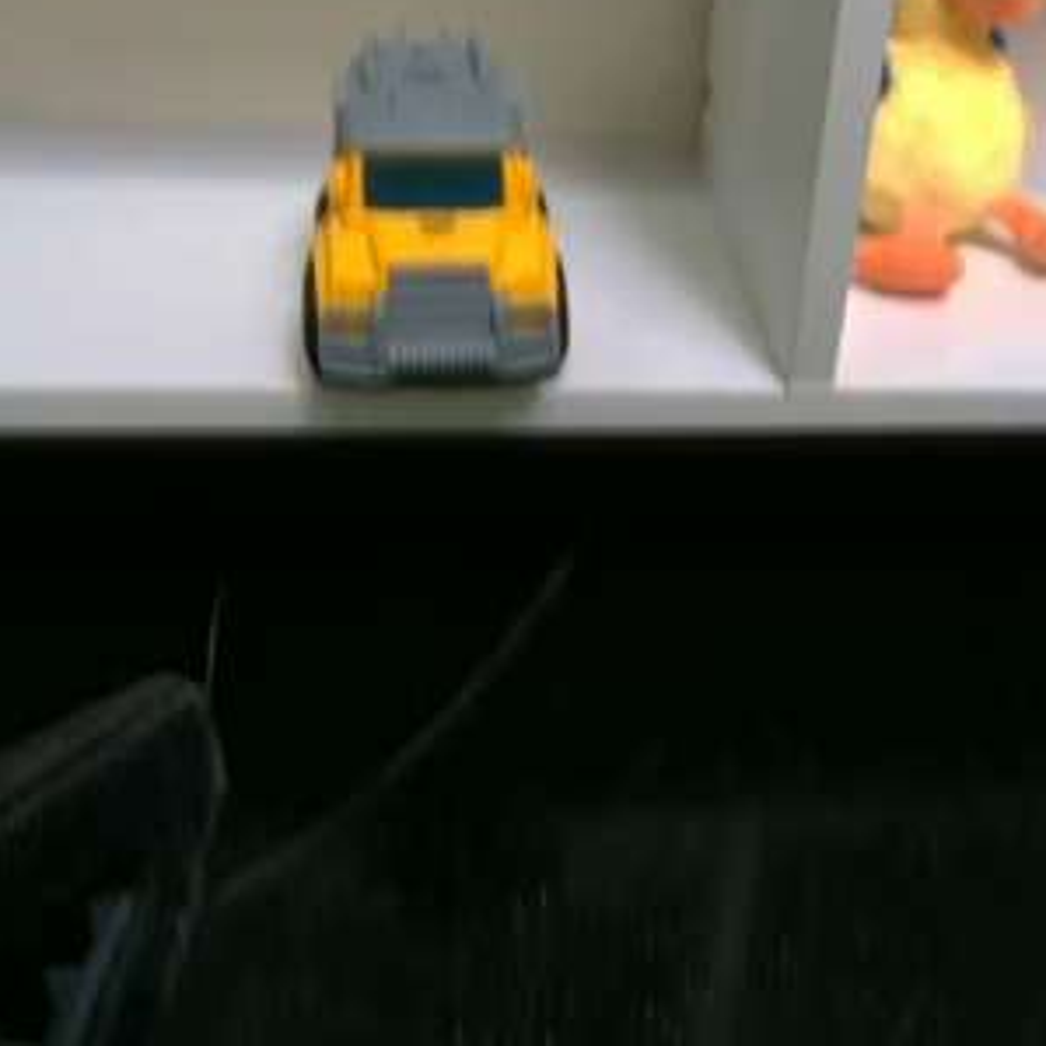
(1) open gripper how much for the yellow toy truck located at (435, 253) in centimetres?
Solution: roughly 5.5 cm
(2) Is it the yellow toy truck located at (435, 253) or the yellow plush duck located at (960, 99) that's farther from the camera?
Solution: the yellow plush duck
